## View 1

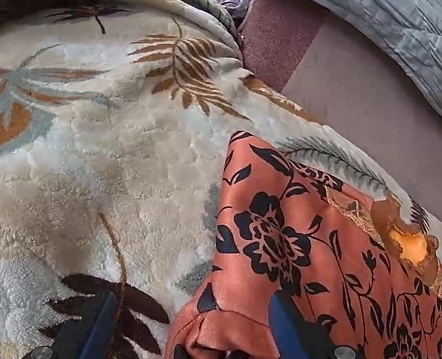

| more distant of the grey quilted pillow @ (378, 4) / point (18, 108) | the grey quilted pillow @ (378, 4) |
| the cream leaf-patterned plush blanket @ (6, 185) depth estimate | 12.4 cm |
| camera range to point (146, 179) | 20.2 cm |
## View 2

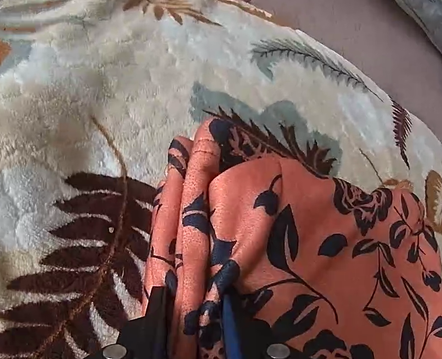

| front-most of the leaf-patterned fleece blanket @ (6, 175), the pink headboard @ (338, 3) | the leaf-patterned fleece blanket |
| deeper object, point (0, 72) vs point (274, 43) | point (274, 43) |
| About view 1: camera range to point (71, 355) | 6.5 cm |
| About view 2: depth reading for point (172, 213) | 13.1 cm |
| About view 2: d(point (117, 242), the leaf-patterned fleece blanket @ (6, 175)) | 6.5 cm |
